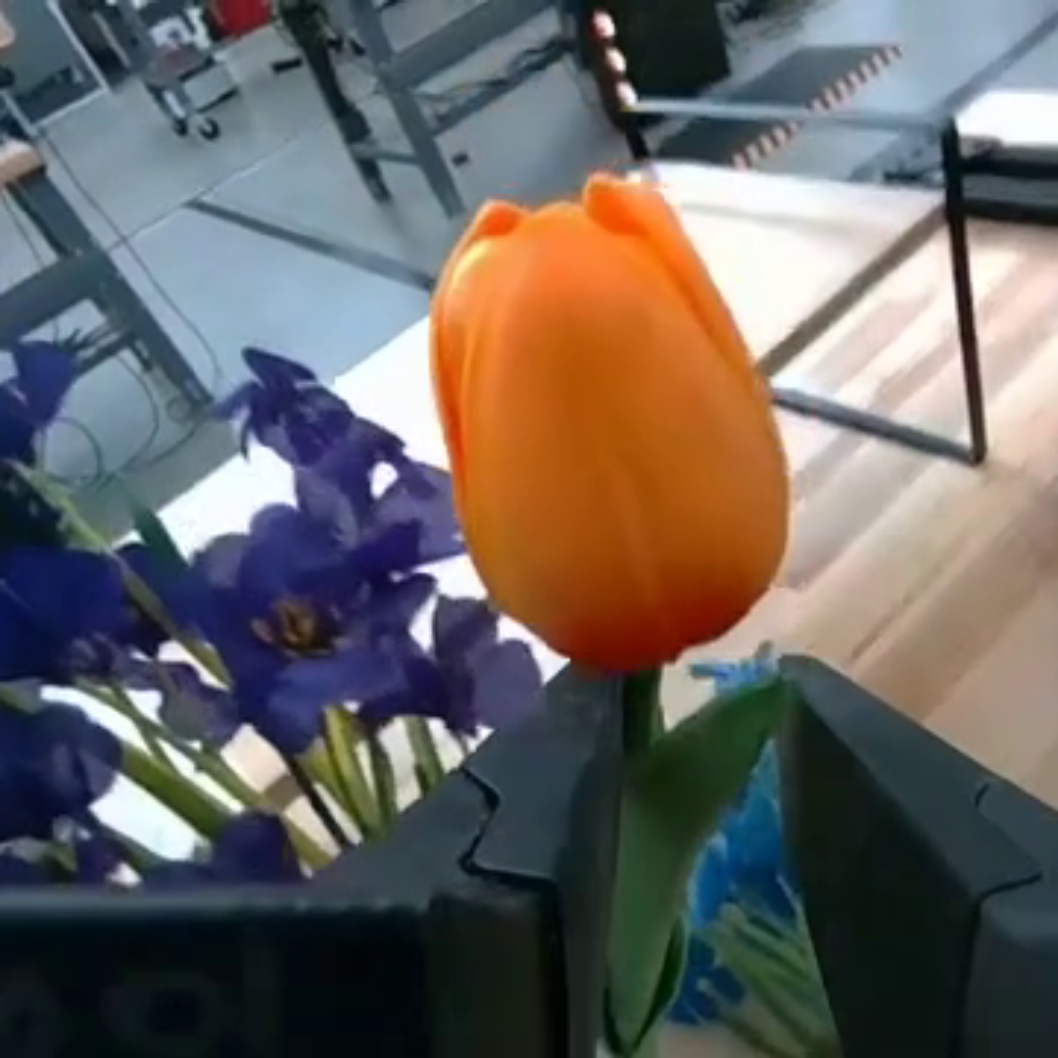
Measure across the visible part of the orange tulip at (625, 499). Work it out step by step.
True span ≈ 4.2 cm
Opposite edges: (555, 205), (664, 659)
Span in pixels = √((664 - 555)² + (659 - 205)²) = 467 px
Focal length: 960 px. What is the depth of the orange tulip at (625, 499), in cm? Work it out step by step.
Distance from the camera = focal length × true span / span in pixels = 960 × 4.2 / 467 = 8.6 cm
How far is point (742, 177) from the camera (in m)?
0.480
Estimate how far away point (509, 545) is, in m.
0.086
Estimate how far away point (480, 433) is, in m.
0.083
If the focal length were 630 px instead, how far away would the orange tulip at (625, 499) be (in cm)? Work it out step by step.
Distance from the camera = focal length × true span / span in pixels = 630 × 4.2 / 467 = 5.7 cm
